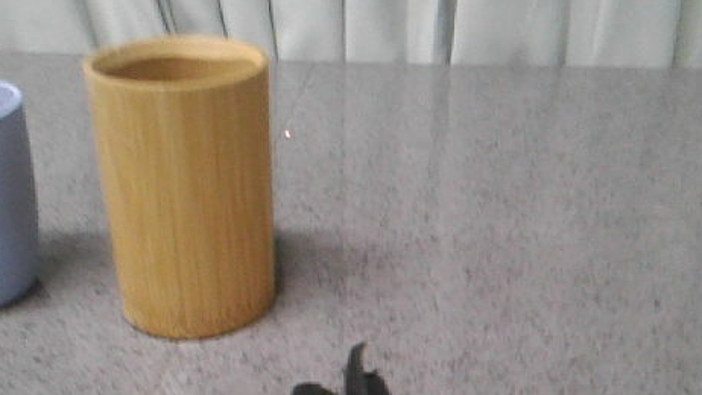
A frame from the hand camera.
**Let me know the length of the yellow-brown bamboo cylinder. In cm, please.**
14.6

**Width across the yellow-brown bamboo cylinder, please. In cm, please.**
7.6

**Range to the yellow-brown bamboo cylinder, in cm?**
30.6

